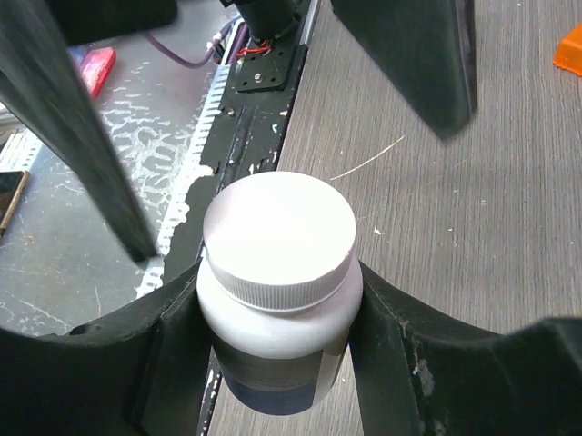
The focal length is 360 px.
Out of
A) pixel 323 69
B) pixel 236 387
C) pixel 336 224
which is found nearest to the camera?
pixel 336 224

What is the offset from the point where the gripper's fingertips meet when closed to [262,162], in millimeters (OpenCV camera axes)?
(-24, -83, 241)

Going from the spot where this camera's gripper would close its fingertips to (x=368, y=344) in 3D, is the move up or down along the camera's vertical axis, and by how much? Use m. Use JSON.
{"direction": "down", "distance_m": 0.017}

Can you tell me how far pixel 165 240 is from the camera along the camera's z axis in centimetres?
39.9

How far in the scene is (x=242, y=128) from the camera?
41.9 centimetres

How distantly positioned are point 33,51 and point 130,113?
0.518 m

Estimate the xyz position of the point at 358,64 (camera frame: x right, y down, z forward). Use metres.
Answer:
(0.080, -0.174, 0.390)

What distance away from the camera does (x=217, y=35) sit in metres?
0.505

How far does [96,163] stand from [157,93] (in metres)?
0.506

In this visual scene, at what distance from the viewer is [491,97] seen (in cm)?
31.2

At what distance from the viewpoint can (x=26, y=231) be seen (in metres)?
0.515

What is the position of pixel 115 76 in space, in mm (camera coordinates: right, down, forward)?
(-282, -241, 586)

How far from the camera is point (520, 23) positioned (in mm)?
329

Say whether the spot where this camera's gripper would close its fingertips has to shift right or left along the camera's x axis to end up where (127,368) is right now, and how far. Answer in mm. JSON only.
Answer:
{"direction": "left", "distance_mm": 27}

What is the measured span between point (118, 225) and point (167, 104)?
1.560 ft

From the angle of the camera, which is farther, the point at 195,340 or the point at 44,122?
the point at 195,340

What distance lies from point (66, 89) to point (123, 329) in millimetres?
48

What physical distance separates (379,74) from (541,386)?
1.257ft

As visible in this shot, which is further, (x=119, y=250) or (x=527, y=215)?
(x=119, y=250)

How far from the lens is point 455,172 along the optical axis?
300 millimetres

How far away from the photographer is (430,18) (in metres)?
0.096

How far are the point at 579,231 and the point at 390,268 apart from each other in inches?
5.20

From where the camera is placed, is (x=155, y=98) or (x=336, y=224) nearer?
(x=336, y=224)

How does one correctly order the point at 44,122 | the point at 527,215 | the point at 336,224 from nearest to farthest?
the point at 44,122, the point at 336,224, the point at 527,215

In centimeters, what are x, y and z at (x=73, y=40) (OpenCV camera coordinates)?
(-6.6, -5.6, 11.0)

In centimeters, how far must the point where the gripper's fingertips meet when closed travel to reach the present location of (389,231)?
17.9

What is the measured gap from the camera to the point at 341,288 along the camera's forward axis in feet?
0.321
